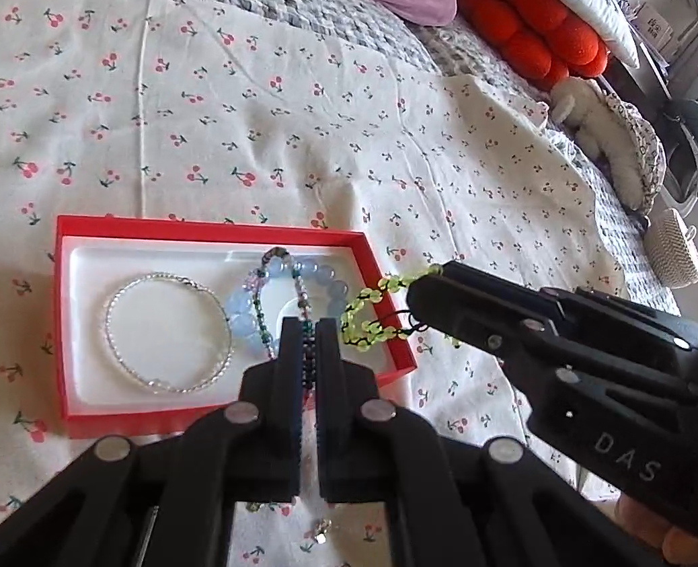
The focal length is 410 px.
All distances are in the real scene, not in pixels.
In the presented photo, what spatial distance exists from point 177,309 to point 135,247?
0.036 metres

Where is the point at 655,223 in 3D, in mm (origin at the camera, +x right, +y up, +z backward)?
(679, 101, -719)

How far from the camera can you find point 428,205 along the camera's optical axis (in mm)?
388

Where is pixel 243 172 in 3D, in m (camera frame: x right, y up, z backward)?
(-0.076, 0.080, -0.284)

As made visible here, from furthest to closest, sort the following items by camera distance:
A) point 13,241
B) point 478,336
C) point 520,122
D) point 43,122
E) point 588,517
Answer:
point 520,122
point 43,122
point 13,241
point 478,336
point 588,517

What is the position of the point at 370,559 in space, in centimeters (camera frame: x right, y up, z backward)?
(1.7, -16.9, -21.0)

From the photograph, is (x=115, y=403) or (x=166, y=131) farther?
(x=166, y=131)

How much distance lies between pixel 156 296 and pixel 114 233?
3.6cm

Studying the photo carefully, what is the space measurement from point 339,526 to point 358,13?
562 mm

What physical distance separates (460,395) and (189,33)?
1.220 feet

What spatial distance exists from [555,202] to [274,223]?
0.415m

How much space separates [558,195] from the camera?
1.673 feet

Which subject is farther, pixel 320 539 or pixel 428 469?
pixel 320 539

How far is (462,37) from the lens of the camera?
2.213ft

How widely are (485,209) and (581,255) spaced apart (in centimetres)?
17.5

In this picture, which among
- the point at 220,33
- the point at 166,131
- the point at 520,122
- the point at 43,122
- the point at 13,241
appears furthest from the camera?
the point at 520,122

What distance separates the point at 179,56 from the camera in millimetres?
285

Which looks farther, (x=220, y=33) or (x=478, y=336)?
(x=220, y=33)

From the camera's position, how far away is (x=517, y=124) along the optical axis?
0.488 metres

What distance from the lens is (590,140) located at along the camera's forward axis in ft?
2.489

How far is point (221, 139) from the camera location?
0.282m

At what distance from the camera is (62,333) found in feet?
0.454

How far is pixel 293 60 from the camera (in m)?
0.353
